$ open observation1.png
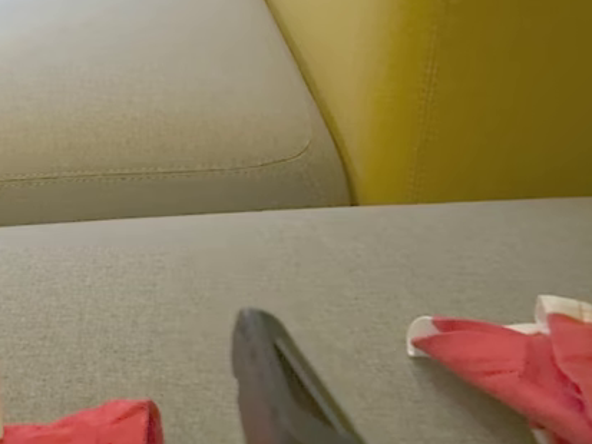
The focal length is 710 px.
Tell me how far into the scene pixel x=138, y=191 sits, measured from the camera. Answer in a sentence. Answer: The camera sees pixel x=138, y=191 at a depth of 0.588 m.
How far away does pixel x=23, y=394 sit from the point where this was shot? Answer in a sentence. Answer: The distance between the camera and pixel x=23, y=394 comes out to 0.273 m.
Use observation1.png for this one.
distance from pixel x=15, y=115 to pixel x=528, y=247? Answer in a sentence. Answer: The straight-line distance between pixel x=15, y=115 and pixel x=528, y=247 is 0.435 m.
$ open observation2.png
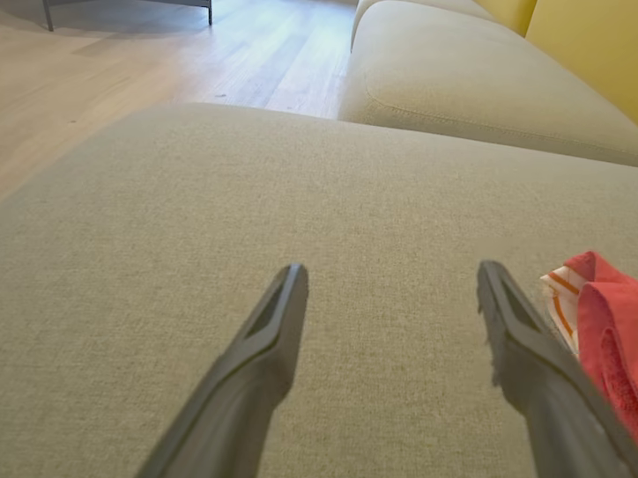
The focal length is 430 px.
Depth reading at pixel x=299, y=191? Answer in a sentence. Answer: The depth of pixel x=299, y=191 is 0.333 m.
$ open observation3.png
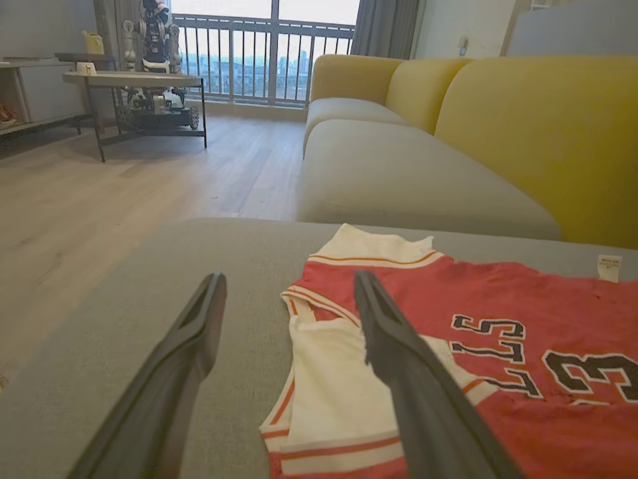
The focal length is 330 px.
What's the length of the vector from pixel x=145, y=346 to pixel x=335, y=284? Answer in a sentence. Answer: The segment joining pixel x=145, y=346 and pixel x=335, y=284 has a length of 0.188 m.
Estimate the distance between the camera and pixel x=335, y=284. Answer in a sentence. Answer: The distance between the lens and pixel x=335, y=284 is 0.344 m.
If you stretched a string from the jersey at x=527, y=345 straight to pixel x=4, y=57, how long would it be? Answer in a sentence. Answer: A string stretched from the jersey at x=527, y=345 to pixel x=4, y=57 would measure 3.120 m.
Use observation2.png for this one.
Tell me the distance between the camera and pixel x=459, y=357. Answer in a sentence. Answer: Pixel x=459, y=357 appears at a camera distance of 0.221 m.
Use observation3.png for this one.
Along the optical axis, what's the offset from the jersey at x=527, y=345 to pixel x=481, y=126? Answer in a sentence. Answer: The depth offset of pixel x=481, y=126 relative to the jersey at x=527, y=345 is 0.888 m.
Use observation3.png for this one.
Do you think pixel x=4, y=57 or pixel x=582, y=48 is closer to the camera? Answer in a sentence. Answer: In the comparison between pixel x=4, y=57 and pixel x=582, y=48, the closer to the camera is pixel x=582, y=48.
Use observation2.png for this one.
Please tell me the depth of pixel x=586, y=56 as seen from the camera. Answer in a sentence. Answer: Along the camera's viewing axis, pixel x=586, y=56 is 0.984 m out.
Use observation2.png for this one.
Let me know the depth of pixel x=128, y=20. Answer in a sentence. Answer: The depth at pixel x=128, y=20 is 2.012 m.
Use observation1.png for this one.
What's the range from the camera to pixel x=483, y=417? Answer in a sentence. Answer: Pixel x=483, y=417 appears at a camera distance of 0.288 m.
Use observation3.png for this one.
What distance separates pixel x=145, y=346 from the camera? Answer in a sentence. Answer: Pixel x=145, y=346 has a depth from the camera of 0.266 m.
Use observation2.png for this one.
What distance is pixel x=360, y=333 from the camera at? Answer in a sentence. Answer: Pixel x=360, y=333 has a depth from the camera of 0.230 m.
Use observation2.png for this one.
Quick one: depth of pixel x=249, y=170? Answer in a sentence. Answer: Pixel x=249, y=170 has a depth from the camera of 0.356 m.
